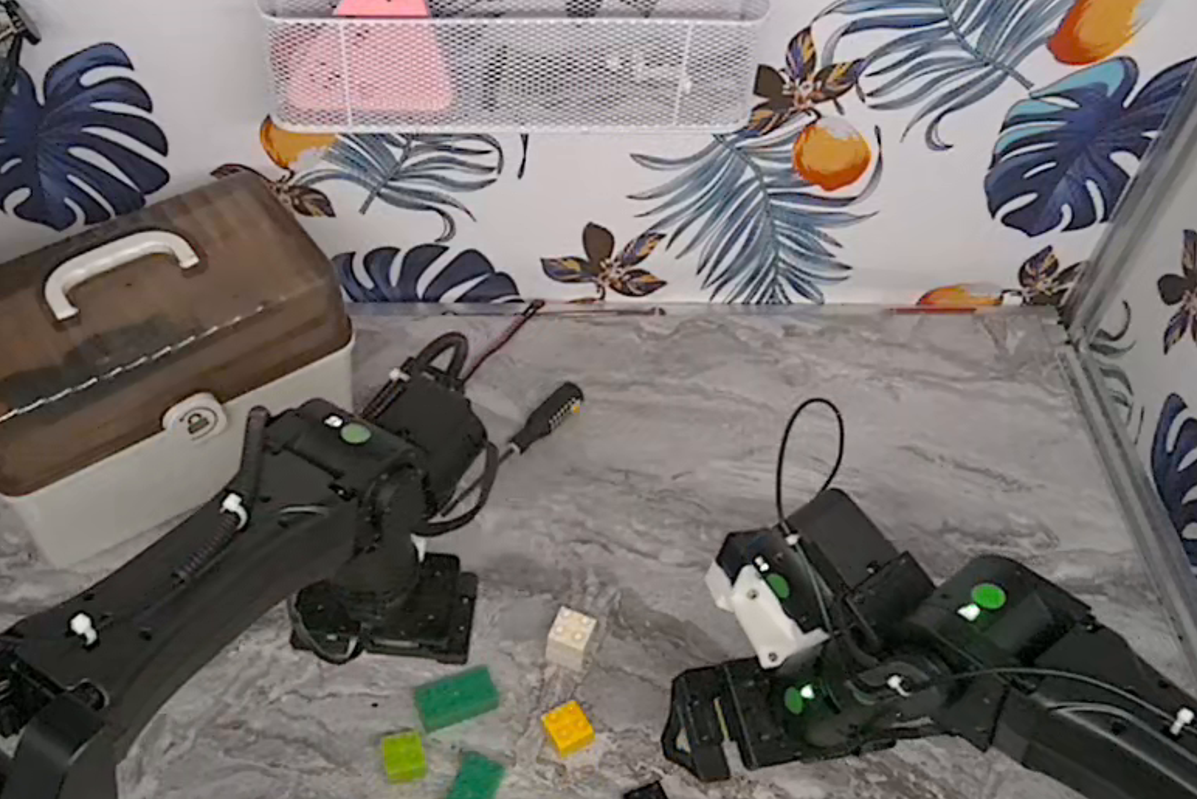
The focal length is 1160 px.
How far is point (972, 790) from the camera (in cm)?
90.5
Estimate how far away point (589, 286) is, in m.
1.256
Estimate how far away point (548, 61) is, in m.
0.971
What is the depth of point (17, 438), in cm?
90.9
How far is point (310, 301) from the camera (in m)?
0.981
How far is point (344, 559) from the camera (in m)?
0.613
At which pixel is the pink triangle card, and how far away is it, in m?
(379, 58), 0.888 m
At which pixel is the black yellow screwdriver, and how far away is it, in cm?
(568, 399), 113.0 cm
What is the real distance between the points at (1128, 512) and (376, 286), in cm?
78.1
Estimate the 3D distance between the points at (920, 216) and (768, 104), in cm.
22.1
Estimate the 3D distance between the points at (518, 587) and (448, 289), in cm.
38.2
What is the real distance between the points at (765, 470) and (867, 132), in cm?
33.5
